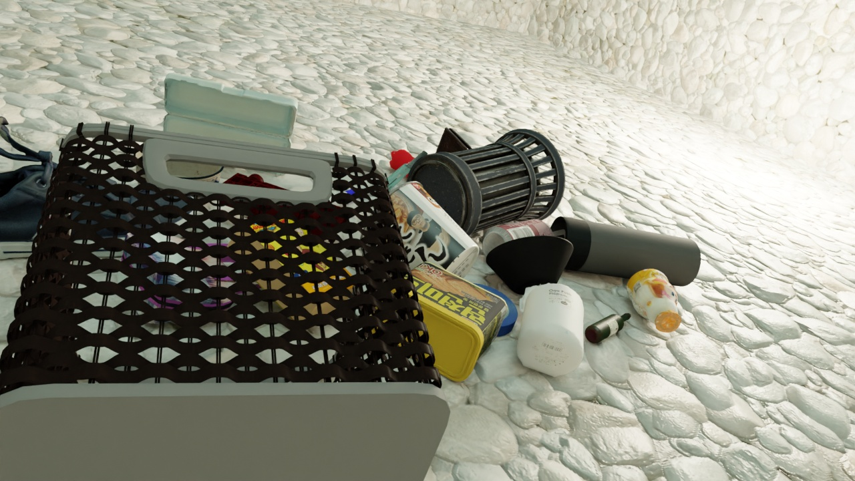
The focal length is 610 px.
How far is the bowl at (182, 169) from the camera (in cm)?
85.3
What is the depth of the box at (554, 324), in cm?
77.0
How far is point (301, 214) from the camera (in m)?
0.81
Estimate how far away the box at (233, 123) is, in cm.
96.6
